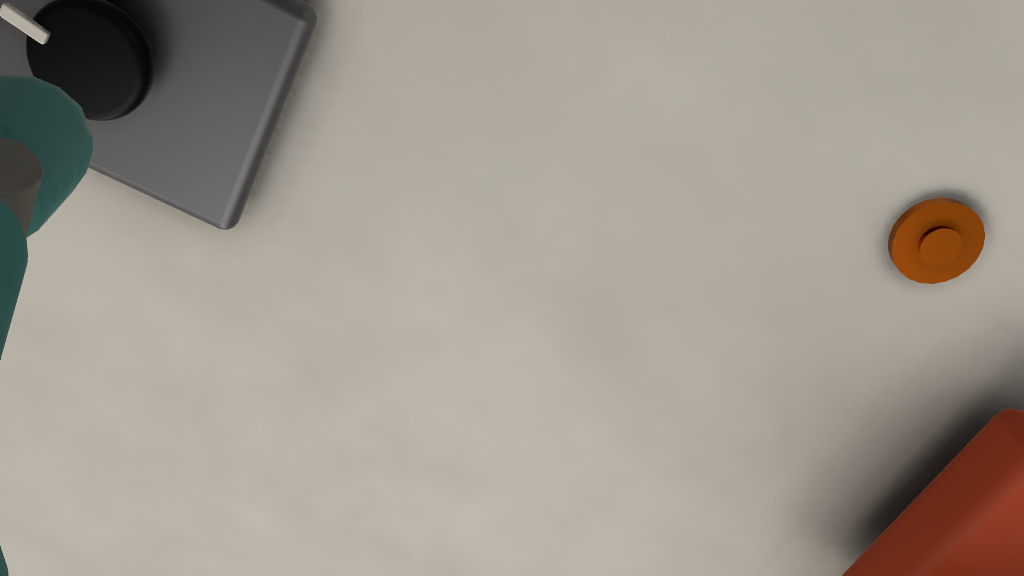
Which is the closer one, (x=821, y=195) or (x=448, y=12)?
(x=448, y=12)

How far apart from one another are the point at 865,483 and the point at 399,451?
222mm

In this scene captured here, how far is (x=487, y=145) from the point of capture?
0.347 m

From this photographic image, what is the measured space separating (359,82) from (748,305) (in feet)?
0.611

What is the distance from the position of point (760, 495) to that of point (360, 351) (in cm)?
20.3

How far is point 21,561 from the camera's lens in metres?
0.465

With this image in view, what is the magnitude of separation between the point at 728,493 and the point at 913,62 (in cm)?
21.1

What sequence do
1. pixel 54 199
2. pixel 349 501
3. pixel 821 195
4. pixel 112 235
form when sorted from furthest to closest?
1. pixel 349 501
2. pixel 112 235
3. pixel 821 195
4. pixel 54 199

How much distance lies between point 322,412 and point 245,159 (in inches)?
5.20

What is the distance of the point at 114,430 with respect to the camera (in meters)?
0.422

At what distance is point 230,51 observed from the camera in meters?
0.318

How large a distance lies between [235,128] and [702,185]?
184mm

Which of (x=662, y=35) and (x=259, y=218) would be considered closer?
(x=662, y=35)

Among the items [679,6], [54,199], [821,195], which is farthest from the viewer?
[821,195]

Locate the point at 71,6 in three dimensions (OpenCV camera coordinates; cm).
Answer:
(-15.1, -9.6, 29.7)

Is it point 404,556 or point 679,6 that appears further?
point 404,556

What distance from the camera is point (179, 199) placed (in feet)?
1.133

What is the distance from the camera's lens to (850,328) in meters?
0.375

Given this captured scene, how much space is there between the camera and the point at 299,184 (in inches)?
14.13

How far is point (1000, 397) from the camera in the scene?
386 millimetres

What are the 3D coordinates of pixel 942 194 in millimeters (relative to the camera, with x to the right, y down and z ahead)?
(171, -37, 346)

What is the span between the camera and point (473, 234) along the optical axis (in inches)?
14.35

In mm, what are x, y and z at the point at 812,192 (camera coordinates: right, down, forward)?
(121, -38, 348)
